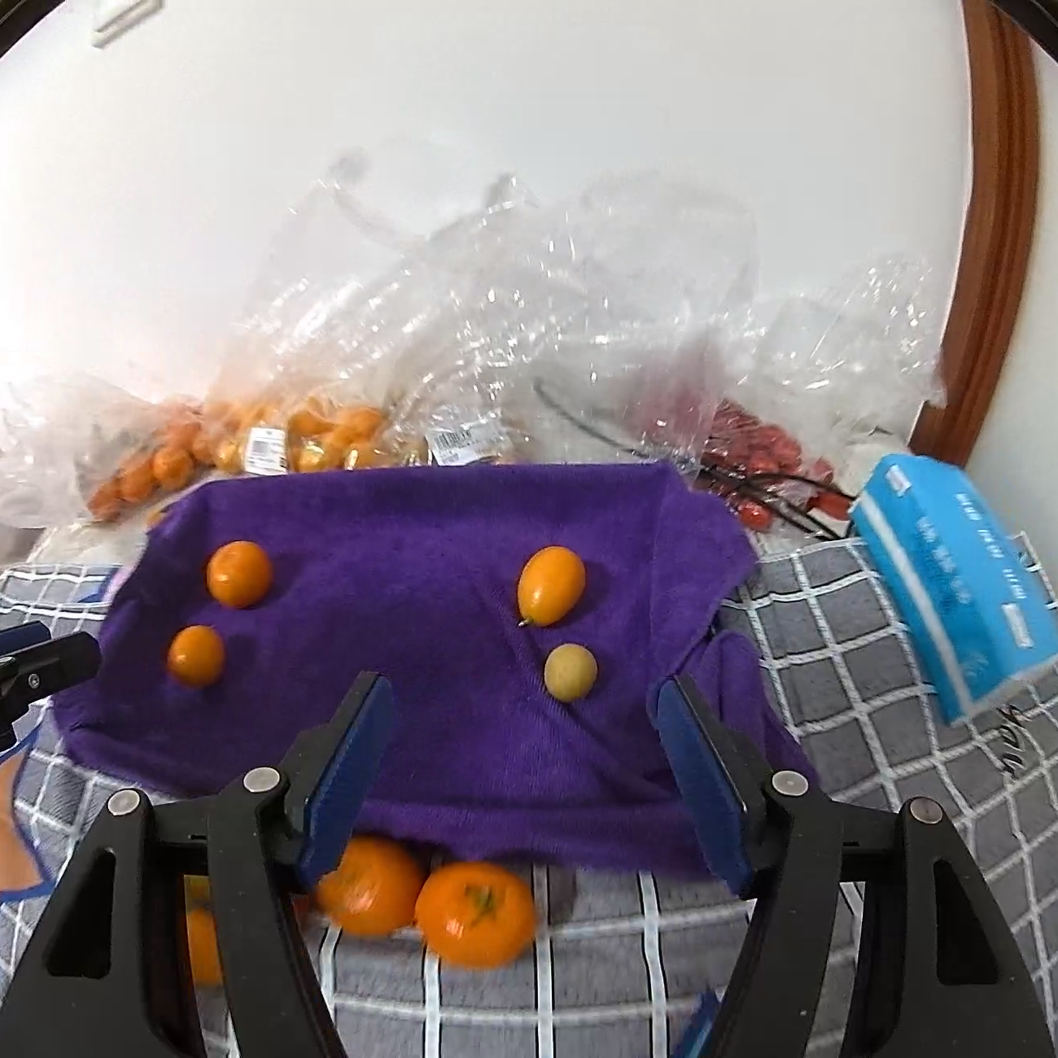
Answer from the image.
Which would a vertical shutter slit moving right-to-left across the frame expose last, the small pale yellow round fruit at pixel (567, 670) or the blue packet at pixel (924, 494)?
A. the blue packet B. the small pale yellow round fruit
B. the small pale yellow round fruit
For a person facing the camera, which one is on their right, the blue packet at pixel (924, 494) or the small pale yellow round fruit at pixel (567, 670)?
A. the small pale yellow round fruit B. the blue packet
A. the small pale yellow round fruit
